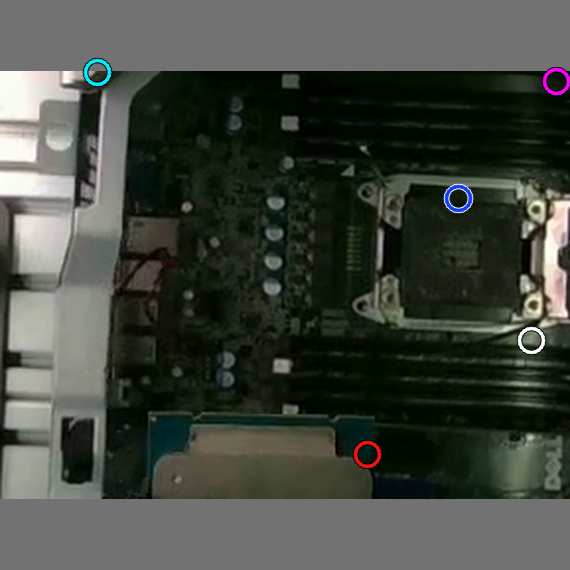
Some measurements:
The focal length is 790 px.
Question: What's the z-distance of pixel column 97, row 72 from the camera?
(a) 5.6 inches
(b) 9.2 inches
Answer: b

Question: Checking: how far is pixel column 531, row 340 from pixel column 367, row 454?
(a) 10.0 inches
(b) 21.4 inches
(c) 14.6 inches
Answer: a

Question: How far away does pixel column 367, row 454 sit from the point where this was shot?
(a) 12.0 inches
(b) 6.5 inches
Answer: b

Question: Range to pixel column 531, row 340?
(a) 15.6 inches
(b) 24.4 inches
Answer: a

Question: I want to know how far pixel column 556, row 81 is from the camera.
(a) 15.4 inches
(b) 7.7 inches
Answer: a

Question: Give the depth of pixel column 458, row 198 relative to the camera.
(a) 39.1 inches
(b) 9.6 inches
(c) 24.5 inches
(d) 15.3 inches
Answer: d

